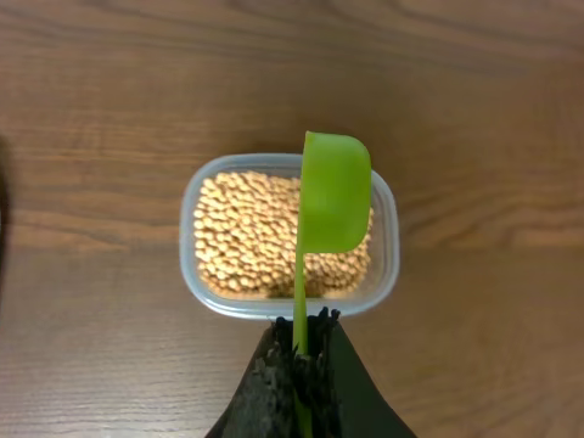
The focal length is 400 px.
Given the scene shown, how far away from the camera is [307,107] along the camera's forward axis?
0.391 m

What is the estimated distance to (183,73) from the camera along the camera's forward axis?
1.240 ft

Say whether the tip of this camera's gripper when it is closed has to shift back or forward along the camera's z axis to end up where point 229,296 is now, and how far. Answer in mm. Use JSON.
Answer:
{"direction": "forward", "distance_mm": 190}

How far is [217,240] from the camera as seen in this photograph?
291 mm

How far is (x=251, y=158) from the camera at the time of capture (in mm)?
296

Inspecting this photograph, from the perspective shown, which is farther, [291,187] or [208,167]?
[291,187]

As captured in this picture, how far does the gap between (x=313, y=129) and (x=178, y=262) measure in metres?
0.178

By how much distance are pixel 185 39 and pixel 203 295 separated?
260 mm

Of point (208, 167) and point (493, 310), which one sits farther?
point (493, 310)

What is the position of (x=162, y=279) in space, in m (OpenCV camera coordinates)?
(-0.110, 0.051, 0.337)

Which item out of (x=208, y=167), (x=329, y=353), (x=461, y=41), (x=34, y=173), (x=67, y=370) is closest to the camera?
(x=329, y=353)

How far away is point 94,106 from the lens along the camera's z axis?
358mm

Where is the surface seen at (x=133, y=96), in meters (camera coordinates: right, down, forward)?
(-0.148, -0.114, 0.366)

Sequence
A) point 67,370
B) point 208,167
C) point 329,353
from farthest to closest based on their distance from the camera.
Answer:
point 67,370 > point 208,167 > point 329,353

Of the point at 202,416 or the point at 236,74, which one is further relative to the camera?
the point at 236,74

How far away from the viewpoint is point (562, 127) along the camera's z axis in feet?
1.440

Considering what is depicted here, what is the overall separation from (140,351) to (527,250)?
37.4cm

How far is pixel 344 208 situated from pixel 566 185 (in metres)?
0.410

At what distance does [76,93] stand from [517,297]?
45.9 centimetres

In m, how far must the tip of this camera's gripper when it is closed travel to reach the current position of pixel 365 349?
0.277

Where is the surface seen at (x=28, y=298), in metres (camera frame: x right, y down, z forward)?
(-0.213, 0.064, 0.317)

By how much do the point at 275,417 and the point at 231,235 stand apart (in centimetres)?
23.5

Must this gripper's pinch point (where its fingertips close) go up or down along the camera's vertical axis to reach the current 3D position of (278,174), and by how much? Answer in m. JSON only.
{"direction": "up", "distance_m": 0.069}

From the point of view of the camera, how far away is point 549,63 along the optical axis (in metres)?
0.454

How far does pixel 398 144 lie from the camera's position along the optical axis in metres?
0.398

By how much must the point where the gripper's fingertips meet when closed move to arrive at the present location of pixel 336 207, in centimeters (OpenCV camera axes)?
(1.4, -3.8, 2.6)

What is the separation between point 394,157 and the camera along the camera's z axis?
39.4 cm
